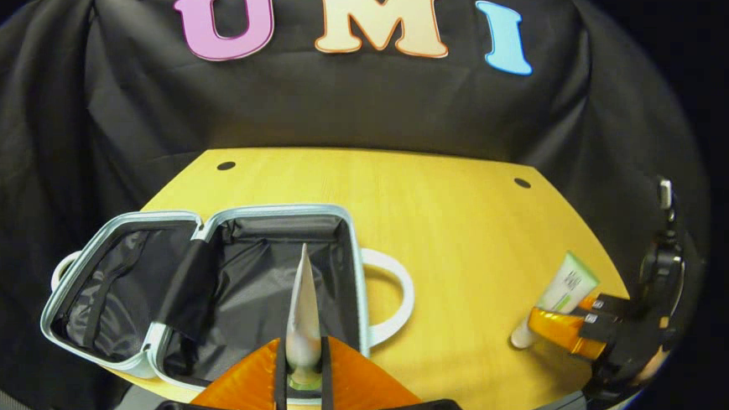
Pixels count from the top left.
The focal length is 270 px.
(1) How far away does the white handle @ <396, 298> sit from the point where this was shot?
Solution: The z-distance from the camera to the white handle @ <396, 298> is 35.2 cm.
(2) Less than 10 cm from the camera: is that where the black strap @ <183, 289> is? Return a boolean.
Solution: false
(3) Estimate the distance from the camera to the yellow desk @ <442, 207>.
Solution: In camera coordinates, the yellow desk @ <442, 207> has a depth of 55.4 cm.
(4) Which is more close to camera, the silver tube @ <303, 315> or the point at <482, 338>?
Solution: In the comparison between the silver tube @ <303, 315> and the point at <482, 338>, the closer to the camera is the silver tube @ <303, 315>.
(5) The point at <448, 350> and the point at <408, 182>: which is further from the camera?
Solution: Of the point at <448, 350> and the point at <408, 182>, the camera is farther from the point at <408, 182>.
